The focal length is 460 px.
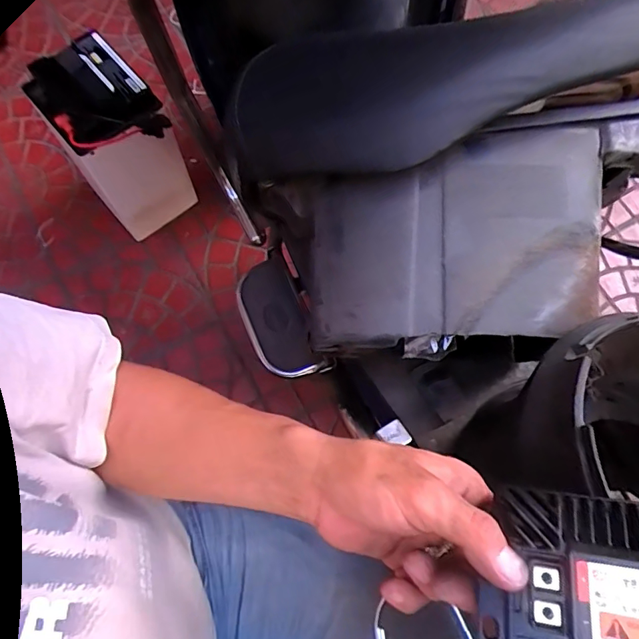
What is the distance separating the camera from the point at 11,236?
3.400 ft

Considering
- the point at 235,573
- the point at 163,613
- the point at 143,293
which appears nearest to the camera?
the point at 163,613

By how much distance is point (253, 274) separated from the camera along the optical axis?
738mm

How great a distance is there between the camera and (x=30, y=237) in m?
1.030

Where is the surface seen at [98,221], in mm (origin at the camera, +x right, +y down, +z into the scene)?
(-483, -213, 1013)

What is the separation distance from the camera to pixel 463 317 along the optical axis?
39.0 centimetres

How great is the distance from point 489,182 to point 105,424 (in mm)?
380

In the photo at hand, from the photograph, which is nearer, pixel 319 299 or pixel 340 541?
pixel 340 541

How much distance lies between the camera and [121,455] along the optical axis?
0.363 metres

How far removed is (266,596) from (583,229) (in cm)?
51.0

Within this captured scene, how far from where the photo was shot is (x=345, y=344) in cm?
41.3

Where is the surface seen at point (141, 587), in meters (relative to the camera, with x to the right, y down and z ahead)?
(-0.134, 0.201, 0.349)

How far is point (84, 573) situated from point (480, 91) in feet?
1.459

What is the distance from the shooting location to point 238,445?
328 millimetres

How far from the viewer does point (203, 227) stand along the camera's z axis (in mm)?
1040

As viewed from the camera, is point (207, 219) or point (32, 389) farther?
point (207, 219)

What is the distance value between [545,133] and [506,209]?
0.271 ft

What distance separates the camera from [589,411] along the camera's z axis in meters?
0.465

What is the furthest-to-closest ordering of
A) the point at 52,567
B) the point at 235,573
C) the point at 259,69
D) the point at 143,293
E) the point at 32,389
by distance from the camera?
1. the point at 143,293
2. the point at 235,573
3. the point at 259,69
4. the point at 32,389
5. the point at 52,567

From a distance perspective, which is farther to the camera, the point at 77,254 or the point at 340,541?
the point at 77,254

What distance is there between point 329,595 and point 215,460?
0.322m

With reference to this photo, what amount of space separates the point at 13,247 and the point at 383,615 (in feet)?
3.322

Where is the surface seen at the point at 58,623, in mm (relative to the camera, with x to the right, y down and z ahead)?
(-156, 182, 278)
